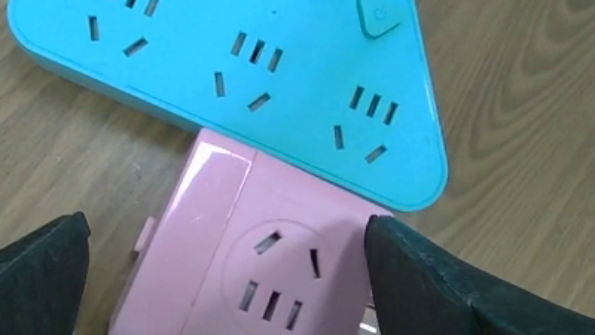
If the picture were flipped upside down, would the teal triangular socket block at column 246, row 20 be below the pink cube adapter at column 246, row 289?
yes
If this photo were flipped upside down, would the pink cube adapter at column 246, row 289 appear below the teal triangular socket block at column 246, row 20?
no
